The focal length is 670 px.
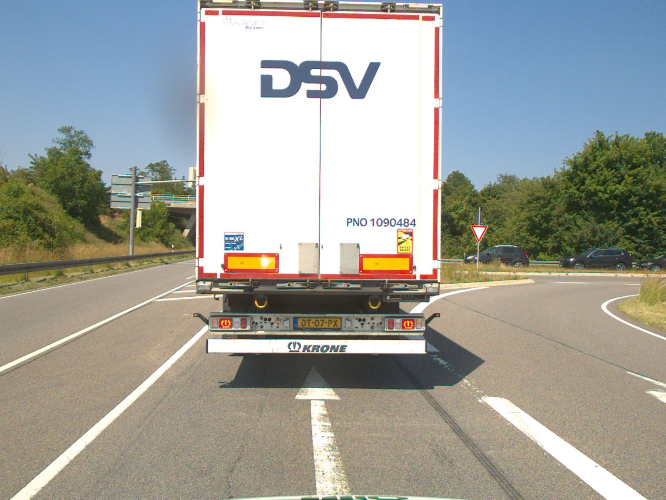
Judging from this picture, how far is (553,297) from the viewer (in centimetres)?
2264

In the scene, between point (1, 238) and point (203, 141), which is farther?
point (1, 238)

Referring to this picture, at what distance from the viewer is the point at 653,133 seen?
55.5 m

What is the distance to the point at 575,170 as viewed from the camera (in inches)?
2144

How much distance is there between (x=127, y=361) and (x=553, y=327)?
8527mm

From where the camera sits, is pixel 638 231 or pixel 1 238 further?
pixel 638 231

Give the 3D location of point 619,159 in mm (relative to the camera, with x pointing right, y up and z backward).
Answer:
(22048, 6668, -52271)

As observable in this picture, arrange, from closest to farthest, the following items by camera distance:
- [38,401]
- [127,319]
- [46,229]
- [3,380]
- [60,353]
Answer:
[38,401], [3,380], [60,353], [127,319], [46,229]

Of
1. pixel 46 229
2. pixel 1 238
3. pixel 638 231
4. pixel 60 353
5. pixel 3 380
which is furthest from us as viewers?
pixel 638 231

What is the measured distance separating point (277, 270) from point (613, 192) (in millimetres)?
50490

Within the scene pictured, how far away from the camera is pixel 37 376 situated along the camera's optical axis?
770 centimetres

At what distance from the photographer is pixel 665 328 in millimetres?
14597

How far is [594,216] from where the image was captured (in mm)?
52302

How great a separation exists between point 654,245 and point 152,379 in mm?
51281

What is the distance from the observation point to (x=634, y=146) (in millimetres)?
51596

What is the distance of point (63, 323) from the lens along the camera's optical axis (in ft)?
41.4

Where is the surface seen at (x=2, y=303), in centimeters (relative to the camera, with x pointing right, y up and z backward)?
(-828, -129, -1668)

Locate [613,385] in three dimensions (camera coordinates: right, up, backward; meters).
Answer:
(3.19, -1.47, -7.73)

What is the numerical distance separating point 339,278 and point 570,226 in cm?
5132

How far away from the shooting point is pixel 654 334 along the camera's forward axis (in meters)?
13.3

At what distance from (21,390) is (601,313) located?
14.5 m

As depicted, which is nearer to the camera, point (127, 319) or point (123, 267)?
point (127, 319)

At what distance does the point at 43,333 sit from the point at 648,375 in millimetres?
9333
